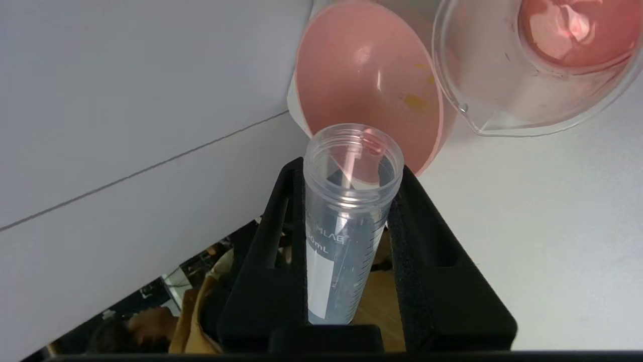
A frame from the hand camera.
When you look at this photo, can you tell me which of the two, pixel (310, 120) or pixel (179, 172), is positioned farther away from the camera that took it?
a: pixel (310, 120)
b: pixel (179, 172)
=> b: pixel (179, 172)
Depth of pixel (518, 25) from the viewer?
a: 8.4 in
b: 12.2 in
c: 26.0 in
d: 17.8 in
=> a: 8.4 in
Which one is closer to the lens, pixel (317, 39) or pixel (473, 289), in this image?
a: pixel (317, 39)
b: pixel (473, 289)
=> b: pixel (473, 289)
